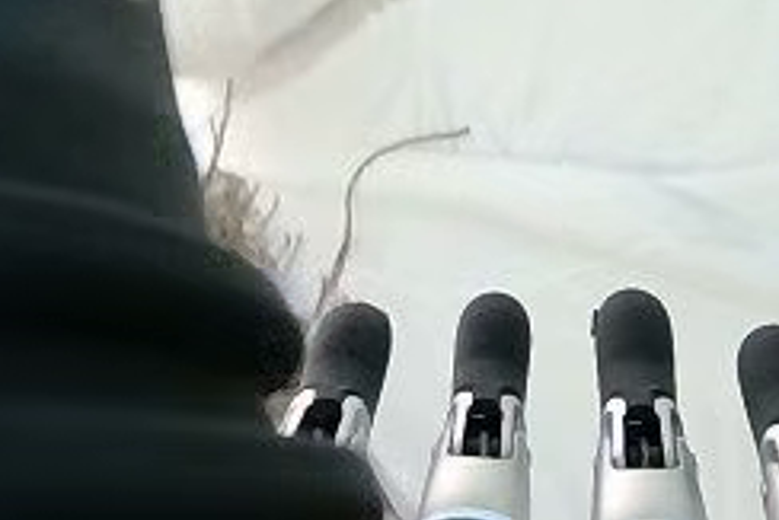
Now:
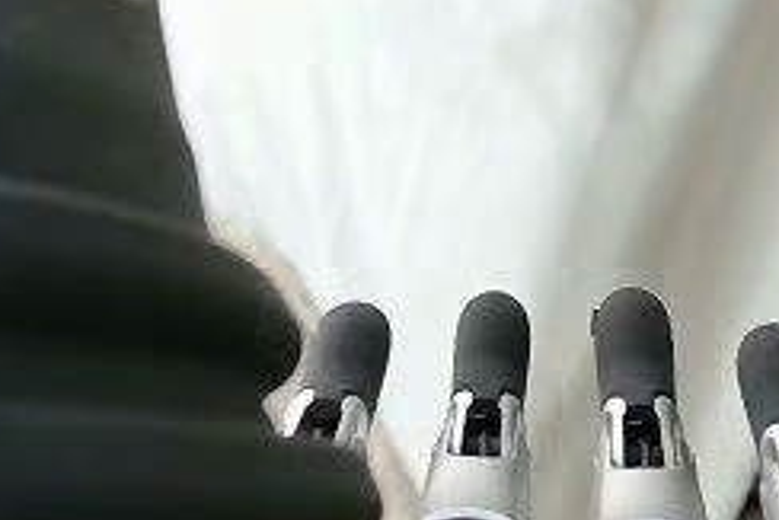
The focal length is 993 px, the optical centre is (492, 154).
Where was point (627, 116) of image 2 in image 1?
out of view
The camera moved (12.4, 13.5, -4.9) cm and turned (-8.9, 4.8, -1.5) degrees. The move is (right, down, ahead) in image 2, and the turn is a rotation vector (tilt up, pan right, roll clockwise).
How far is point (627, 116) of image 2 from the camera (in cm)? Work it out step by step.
In image 1: out of view, so can't triangulate
Depth by eye ~ 40.0 cm
